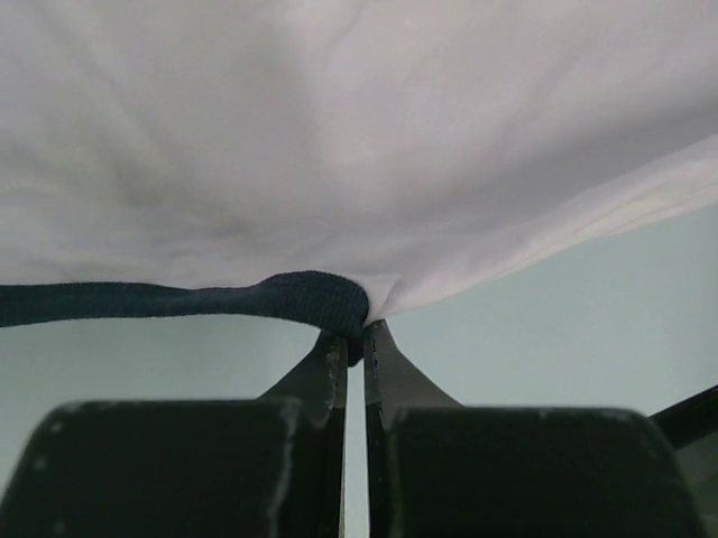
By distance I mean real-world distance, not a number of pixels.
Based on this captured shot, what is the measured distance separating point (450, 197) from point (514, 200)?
3.1 centimetres

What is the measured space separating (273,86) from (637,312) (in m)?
0.237

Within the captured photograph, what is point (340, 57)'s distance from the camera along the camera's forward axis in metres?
0.176

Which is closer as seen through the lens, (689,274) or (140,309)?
(140,309)

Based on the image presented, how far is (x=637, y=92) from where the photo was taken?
211mm

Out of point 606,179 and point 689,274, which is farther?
point 689,274

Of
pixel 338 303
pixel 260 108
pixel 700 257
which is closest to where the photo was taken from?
pixel 338 303

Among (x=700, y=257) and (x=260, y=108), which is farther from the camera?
(x=700, y=257)

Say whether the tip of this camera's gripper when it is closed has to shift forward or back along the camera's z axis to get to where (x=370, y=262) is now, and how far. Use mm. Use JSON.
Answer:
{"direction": "forward", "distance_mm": 37}

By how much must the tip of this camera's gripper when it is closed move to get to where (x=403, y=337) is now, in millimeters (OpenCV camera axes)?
(22, 15, 72)

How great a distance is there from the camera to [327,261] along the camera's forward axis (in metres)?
0.187

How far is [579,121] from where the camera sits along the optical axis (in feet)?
0.679

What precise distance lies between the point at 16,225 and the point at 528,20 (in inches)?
8.95

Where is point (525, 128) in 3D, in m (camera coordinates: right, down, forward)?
(0.076, -0.067, 0.202)

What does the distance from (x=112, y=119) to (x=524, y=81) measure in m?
0.173

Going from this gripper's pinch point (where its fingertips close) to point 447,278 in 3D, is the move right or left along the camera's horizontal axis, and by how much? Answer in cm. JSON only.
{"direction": "right", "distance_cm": 3.8}

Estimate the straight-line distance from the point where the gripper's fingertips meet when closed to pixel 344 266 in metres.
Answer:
0.041

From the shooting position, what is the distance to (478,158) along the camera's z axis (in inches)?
7.87

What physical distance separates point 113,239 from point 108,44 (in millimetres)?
73

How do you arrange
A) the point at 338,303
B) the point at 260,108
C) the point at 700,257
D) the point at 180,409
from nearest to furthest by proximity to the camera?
the point at 180,409 → the point at 338,303 → the point at 260,108 → the point at 700,257

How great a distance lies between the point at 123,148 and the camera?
6.66 inches

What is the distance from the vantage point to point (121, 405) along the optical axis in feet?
0.114

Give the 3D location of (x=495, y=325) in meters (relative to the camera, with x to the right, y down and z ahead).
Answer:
(0.071, 0.028, 0.233)

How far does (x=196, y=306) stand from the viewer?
0.173 meters

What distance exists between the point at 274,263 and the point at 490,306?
0.376ft

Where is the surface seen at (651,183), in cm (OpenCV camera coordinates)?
(13.7, -4.2, 20.6)

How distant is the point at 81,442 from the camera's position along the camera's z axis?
0.033 m
